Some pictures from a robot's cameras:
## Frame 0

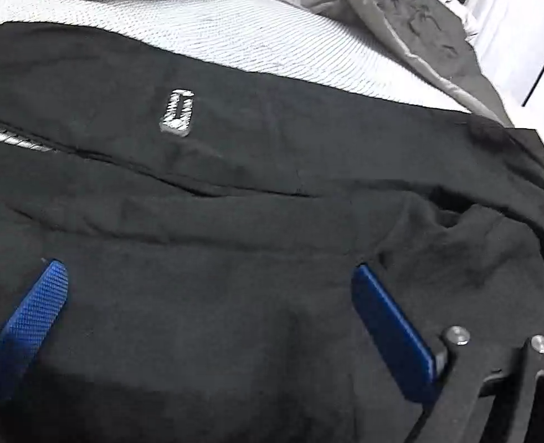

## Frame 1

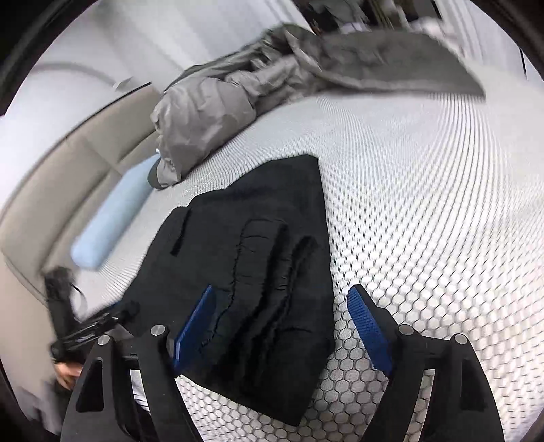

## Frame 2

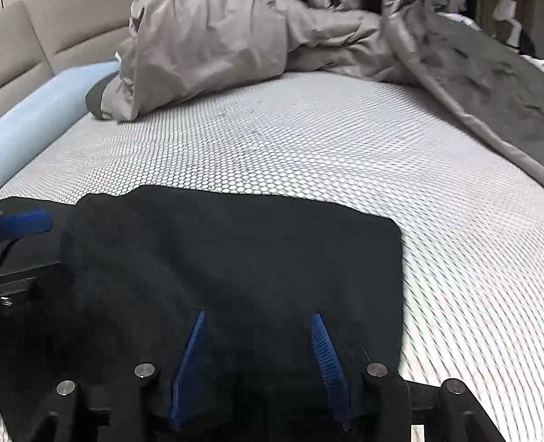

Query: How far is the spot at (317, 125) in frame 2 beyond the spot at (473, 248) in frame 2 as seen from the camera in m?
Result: 0.189 m.
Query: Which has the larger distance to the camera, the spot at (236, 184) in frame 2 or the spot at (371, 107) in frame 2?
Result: The spot at (371, 107) in frame 2.
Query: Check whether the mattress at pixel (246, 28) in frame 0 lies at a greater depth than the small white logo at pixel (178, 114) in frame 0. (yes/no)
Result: Yes.
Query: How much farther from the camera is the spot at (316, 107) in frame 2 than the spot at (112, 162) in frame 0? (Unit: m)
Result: 0.240 m.
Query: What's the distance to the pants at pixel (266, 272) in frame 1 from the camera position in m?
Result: 0.158 m.
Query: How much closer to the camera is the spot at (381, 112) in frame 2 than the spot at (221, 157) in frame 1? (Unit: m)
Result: 0.142 m.
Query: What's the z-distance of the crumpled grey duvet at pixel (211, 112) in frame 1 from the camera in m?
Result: 0.572 m.
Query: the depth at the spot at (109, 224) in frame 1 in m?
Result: 0.657 m.
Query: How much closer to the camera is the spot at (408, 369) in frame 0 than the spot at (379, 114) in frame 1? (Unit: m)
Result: 0.245 m.
